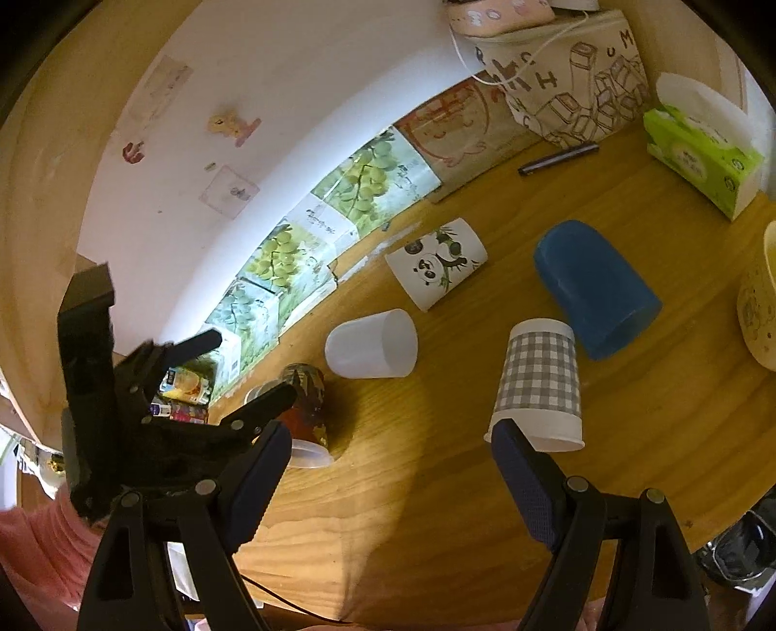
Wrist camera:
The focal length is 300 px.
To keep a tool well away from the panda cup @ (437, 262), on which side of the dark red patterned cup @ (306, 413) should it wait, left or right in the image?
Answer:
left
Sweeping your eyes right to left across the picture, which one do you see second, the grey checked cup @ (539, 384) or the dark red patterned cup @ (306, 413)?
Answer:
the dark red patterned cup
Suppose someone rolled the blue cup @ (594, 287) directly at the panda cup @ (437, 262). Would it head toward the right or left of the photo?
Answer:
left
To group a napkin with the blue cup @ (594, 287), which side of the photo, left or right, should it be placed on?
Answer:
right
